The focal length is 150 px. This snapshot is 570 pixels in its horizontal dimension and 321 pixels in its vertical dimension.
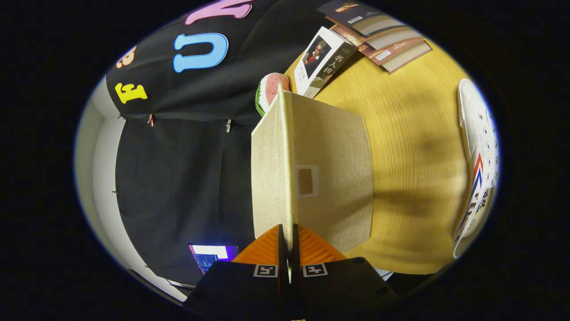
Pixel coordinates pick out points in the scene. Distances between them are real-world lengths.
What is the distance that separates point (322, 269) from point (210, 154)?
3.670 ft

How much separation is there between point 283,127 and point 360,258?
15.0 cm

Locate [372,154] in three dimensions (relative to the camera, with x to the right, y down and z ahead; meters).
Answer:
(0.159, -0.026, 0.245)

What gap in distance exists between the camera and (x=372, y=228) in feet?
0.76

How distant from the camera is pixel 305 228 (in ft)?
0.43

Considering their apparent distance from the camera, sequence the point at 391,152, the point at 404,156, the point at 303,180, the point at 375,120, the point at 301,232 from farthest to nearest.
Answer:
the point at 375,120 → the point at 391,152 → the point at 404,156 → the point at 303,180 → the point at 301,232

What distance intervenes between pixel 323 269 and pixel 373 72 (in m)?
0.36

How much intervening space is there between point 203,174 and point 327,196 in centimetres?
102.6

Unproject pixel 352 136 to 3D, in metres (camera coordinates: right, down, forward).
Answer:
(0.102, -0.056, 0.216)

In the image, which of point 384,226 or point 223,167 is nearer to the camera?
point 384,226

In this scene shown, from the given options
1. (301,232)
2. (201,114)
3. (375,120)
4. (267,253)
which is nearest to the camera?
(267,253)

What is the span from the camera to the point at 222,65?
0.55 m

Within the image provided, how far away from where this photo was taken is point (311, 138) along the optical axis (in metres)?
0.17

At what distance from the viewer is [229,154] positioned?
1.04 meters

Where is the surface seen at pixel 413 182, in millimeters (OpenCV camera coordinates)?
(194, 29, 166)

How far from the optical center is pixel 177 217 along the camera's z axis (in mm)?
796

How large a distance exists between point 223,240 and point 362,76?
4.254 ft

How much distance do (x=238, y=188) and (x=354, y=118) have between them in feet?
3.21

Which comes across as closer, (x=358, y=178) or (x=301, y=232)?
(x=301, y=232)

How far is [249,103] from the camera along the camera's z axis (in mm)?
916

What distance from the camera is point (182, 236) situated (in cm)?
77.5

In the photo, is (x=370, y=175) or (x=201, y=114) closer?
(x=370, y=175)

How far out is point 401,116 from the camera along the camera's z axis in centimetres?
18.0
